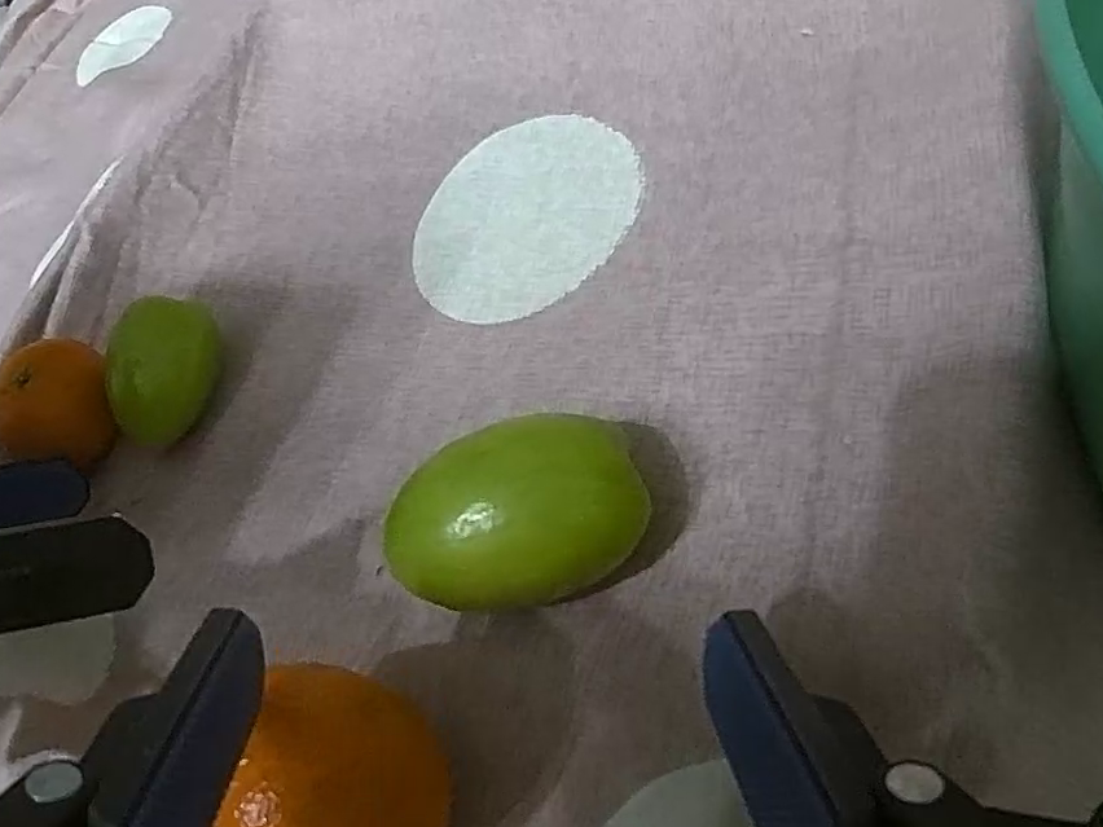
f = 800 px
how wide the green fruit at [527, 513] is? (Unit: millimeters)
34 mm.
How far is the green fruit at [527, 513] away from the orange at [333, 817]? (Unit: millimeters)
61 mm.
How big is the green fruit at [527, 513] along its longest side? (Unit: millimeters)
50 mm.
